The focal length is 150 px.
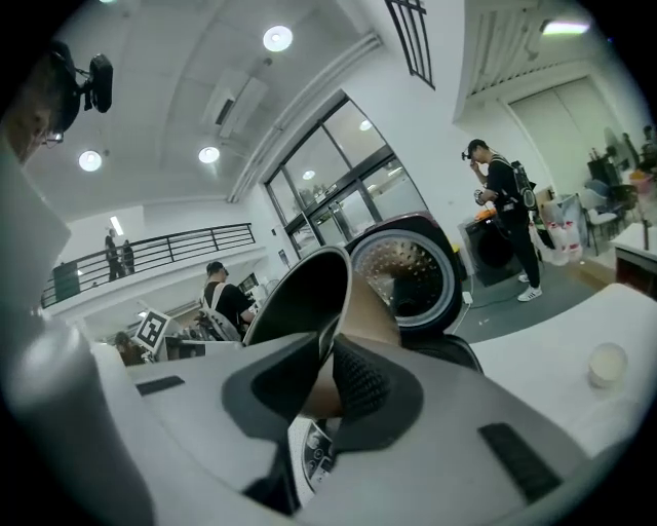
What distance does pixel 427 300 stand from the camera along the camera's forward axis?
0.960 feet

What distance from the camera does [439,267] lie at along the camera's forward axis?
0.254m

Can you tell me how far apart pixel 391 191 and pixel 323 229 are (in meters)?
1.870

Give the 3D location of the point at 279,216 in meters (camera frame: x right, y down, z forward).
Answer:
(-1.561, -1.354, 4.654)

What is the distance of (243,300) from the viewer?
1213mm

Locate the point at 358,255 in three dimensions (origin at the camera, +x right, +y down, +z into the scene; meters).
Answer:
(0.066, -0.009, 0.346)

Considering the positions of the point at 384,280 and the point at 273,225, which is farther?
the point at 273,225

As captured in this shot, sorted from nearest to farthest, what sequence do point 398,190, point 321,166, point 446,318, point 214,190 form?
point 446,318
point 398,190
point 321,166
point 214,190

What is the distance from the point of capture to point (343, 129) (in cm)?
293.3

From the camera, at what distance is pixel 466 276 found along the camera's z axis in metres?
2.007

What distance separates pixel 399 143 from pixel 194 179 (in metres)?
5.545

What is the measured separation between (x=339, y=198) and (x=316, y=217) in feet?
2.624

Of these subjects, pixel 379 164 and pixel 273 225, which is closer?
pixel 379 164

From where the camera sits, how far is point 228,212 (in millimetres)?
4655

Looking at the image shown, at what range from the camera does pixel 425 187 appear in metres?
2.321

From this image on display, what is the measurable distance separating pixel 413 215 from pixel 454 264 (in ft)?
0.379

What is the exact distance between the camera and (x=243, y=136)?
3335 mm

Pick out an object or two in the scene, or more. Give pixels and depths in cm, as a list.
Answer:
- lid (404, 268): 30.1 cm
